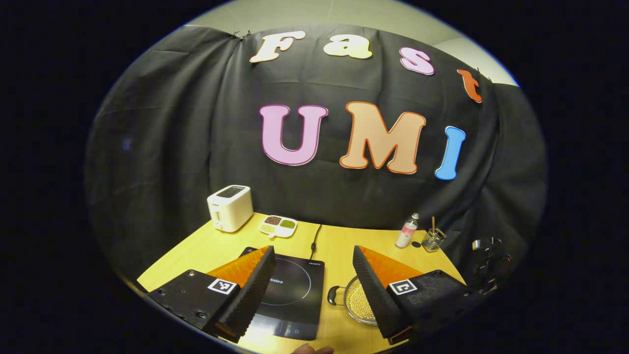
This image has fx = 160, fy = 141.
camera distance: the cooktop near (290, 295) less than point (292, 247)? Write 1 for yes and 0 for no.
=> 1
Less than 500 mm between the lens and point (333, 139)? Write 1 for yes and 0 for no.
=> 0
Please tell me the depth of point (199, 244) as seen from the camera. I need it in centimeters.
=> 43.7 cm
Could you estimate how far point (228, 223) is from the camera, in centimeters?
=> 53.8 cm
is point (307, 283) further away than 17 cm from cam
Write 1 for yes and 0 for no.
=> 1
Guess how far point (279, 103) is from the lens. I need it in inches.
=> 23.8 in
